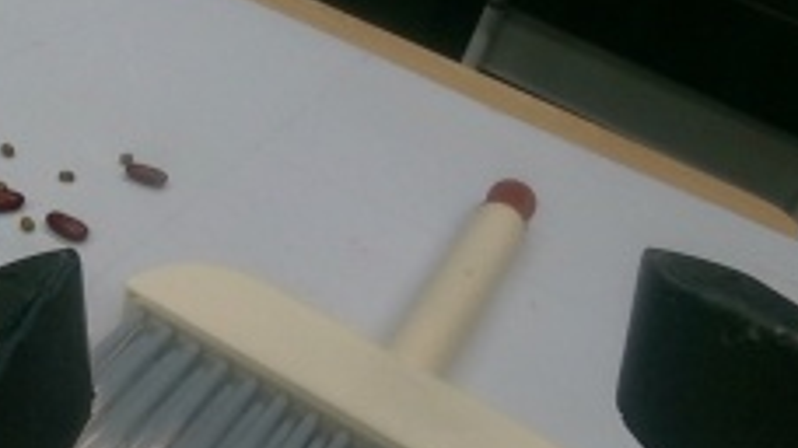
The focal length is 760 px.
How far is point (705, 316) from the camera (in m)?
0.085
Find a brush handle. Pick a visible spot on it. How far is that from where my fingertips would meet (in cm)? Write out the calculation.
Where the fingertips would meet: pixel (355, 331), depth ≈ 11.2 cm
Brush handle: pixel (428, 337), depth ≈ 25.9 cm
Ahead = object depth - fingertip depth = 25.9 - 11.2 = 14.7 cm
Right of the fingertips ≈ 3.7 cm
Down from the fingertips ≈ 1.3 cm
Total distance = √(ahead² + right² + down²) = √(14.7² + 3.7² + 1.3²) = 15.2 cm
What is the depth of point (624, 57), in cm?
159.7
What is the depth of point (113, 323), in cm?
23.5
